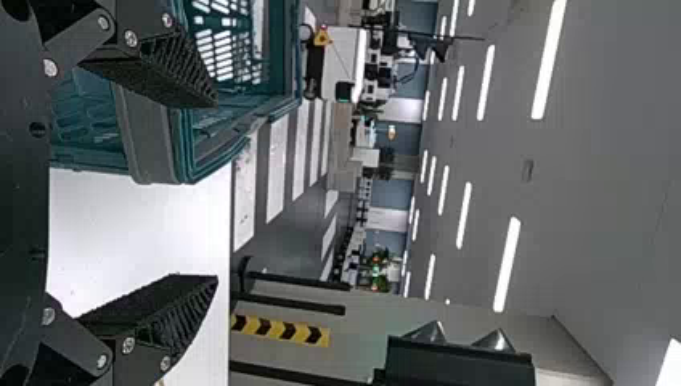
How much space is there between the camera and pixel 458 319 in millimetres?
2877

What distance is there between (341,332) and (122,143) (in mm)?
2568

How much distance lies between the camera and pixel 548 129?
357.0 centimetres

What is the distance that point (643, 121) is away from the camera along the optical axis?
2.275m

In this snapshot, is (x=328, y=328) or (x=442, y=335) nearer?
(x=442, y=335)

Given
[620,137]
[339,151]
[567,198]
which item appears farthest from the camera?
[339,151]

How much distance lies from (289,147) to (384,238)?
10117mm

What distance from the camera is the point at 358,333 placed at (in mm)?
2567

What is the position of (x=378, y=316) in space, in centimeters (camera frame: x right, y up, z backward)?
(30.4, -101.0, -281.8)

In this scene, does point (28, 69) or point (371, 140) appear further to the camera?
point (371, 140)

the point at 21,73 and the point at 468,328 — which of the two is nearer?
the point at 21,73

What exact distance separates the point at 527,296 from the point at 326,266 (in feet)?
17.222

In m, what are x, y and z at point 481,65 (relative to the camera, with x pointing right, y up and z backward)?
(2.658, 2.392, -6.566)

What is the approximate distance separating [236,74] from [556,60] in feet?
13.365

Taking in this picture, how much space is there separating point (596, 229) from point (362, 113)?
720.9 cm

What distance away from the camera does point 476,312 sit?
3023mm

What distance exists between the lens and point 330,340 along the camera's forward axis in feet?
8.300

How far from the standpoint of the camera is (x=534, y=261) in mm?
3523

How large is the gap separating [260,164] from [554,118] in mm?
2921

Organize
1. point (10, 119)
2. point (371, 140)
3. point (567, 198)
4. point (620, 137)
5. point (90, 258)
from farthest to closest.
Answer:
point (371, 140), point (567, 198), point (620, 137), point (90, 258), point (10, 119)

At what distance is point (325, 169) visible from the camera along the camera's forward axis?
21.008 feet

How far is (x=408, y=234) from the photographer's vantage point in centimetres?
1320.0

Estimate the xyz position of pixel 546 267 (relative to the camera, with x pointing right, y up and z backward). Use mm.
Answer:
(1951, -724, -3274)
